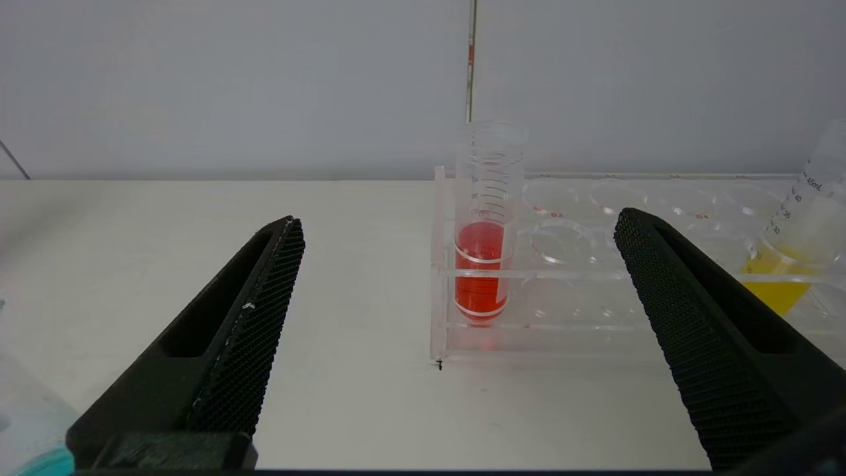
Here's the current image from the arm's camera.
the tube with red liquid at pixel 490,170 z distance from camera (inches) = 7.8
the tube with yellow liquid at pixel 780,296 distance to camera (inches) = 8.1
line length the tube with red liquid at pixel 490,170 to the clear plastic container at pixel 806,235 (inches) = 5.7
